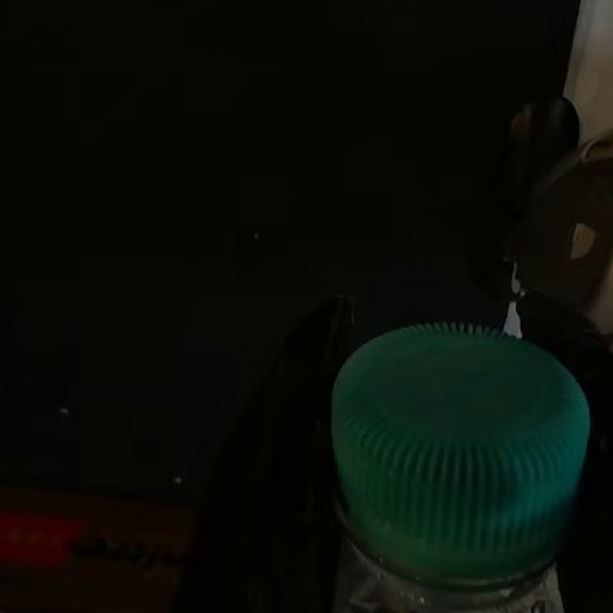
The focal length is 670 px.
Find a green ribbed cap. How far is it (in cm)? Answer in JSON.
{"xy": [462, 424], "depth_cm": 6.8}
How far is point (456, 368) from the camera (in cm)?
7.5
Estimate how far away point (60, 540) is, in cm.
65.0
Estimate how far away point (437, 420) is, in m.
0.069
